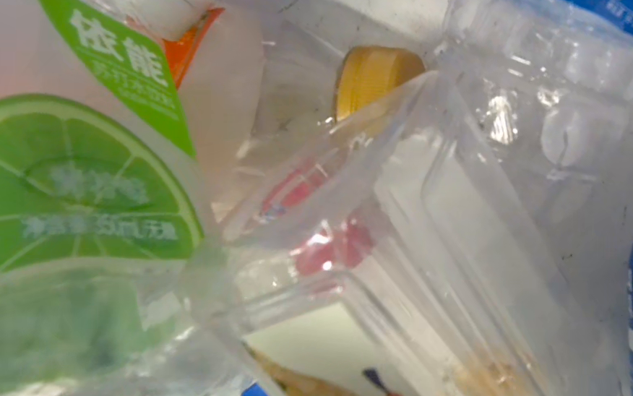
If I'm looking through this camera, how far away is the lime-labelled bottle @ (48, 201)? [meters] Roughly 0.103 meters.
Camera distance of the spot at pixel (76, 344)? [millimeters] Roughly 100 millimeters.
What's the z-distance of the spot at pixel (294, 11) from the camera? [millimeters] Roughly 204 millimeters.
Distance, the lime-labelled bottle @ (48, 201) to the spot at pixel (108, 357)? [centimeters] Roughly 2.8 centimeters.
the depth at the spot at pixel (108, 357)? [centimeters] Roughly 10.3 centimeters.
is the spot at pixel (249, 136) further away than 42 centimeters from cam No.
